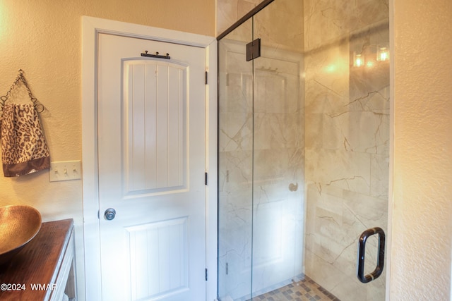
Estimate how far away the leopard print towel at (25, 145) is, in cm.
129.2
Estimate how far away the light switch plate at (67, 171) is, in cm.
143.6
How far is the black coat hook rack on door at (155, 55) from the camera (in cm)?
161.5
